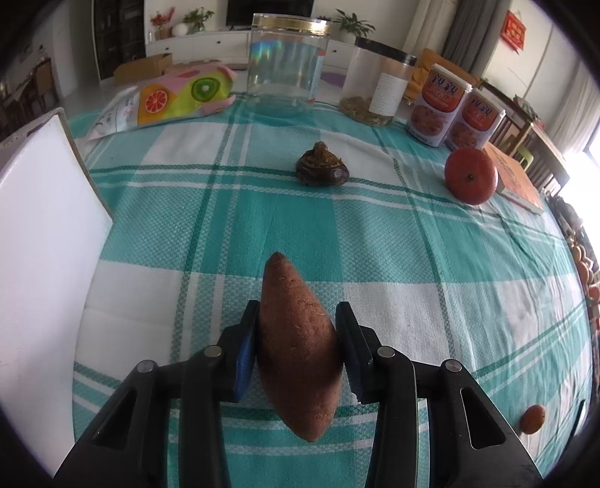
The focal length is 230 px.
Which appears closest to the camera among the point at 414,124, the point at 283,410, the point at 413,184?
the point at 283,410

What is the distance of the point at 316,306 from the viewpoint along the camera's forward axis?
0.099m

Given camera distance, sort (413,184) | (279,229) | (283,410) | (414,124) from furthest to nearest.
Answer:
(414,124), (413,184), (279,229), (283,410)

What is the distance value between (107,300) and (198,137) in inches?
6.68

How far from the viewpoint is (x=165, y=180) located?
0.534 feet

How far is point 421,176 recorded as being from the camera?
220 millimetres

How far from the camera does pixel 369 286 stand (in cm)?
14.1

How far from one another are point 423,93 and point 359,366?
0.332 m

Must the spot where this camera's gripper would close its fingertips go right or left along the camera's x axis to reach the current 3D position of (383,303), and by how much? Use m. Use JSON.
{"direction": "right", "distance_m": 0.055}

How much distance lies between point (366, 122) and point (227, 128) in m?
0.177

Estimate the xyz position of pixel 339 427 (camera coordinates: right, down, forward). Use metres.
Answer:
(0.023, 0.095, 0.094)

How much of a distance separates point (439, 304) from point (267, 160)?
7.10 inches

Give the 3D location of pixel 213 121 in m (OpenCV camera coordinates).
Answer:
(-0.092, -0.140, 0.217)

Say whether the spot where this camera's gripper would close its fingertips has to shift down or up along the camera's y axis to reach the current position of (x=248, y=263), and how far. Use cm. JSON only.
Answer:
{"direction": "up", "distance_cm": 2.5}

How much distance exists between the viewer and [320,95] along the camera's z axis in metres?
0.295

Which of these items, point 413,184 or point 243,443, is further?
point 413,184

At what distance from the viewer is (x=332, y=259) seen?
14.8 centimetres

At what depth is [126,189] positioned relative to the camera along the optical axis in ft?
0.500

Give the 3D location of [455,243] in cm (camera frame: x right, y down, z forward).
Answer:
(14.6, -0.5, 17.7)

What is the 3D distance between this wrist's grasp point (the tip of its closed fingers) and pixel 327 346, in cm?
4.5

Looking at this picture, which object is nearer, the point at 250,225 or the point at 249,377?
the point at 249,377

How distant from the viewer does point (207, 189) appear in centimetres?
16.4

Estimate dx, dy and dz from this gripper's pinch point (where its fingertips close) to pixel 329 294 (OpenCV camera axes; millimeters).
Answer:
(19, -7, 5)

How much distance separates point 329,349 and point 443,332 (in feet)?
0.331

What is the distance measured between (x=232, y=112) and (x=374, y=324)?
26.0 centimetres

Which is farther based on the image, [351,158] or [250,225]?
[351,158]

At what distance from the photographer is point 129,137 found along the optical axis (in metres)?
0.188
